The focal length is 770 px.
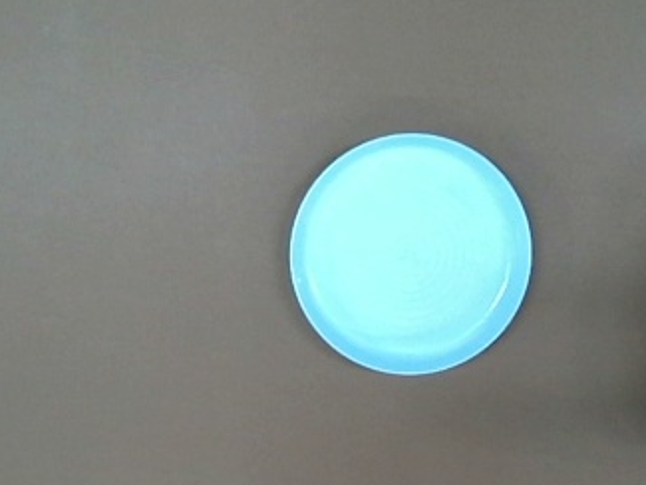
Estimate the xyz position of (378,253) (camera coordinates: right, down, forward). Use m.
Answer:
(0.044, 0.010, 0.608)

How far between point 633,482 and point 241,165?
41.1 centimetres

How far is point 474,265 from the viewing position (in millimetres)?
604

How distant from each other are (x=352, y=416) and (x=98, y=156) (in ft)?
0.954

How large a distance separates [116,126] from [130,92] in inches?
1.11

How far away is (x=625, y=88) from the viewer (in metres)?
0.596

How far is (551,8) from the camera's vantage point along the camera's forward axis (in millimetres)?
596

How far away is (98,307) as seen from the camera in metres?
0.630

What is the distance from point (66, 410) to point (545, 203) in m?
0.425

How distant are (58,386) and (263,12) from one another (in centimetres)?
34.2

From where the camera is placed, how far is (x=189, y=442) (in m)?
0.632

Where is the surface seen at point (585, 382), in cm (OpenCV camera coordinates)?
(21.3, 11.4, 61.0)

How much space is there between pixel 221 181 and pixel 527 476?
1.135 feet

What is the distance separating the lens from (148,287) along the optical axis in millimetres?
627

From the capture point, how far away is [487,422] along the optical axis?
0.617m

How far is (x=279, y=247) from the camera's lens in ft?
2.030

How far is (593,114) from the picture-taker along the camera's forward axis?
0.598 m

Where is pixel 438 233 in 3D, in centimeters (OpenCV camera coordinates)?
(9.0, -0.6, 60.5)
